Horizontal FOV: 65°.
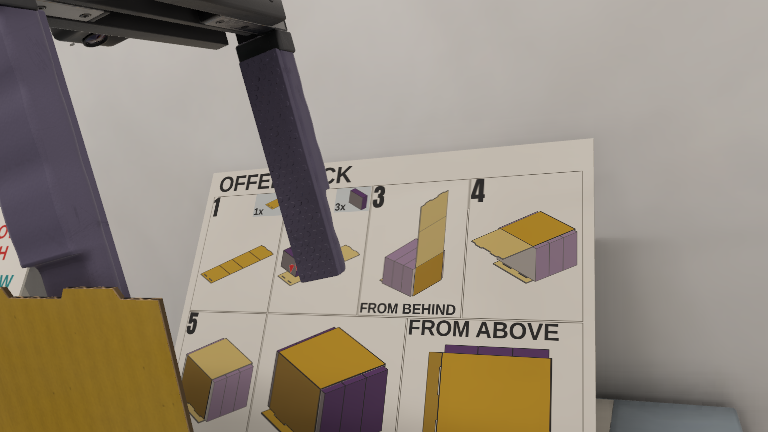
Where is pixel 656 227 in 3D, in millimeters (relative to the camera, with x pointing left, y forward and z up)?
(-260, 577, -11)

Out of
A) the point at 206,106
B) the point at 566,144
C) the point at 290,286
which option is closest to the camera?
the point at 566,144

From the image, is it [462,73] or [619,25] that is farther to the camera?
[462,73]

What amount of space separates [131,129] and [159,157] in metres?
0.058

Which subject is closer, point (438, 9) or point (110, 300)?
point (110, 300)

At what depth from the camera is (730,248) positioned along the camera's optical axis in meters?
0.555

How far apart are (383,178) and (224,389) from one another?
0.853 feet

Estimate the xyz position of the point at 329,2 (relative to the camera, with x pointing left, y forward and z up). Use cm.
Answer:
(6.0, 66.9, 23.7)

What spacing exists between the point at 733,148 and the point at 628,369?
23.6 cm

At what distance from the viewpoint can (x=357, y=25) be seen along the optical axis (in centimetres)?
66.1

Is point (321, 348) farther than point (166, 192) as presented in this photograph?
No

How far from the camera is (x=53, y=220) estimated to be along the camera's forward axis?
0.581 feet

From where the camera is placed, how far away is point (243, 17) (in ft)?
0.907

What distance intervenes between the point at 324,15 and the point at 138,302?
0.562 meters

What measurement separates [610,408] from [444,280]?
8.46 inches

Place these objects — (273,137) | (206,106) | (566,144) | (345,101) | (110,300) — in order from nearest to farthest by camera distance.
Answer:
(110,300) < (273,137) < (566,144) < (345,101) < (206,106)

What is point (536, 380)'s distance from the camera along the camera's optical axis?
47.6cm

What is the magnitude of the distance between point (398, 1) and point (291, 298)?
0.329m

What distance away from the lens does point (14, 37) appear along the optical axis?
0.573 ft

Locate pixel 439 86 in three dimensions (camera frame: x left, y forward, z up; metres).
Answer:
(-0.059, 0.636, 0.137)

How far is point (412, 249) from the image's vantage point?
0.562 m

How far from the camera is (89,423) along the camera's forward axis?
192mm

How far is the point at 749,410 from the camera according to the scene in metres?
0.572
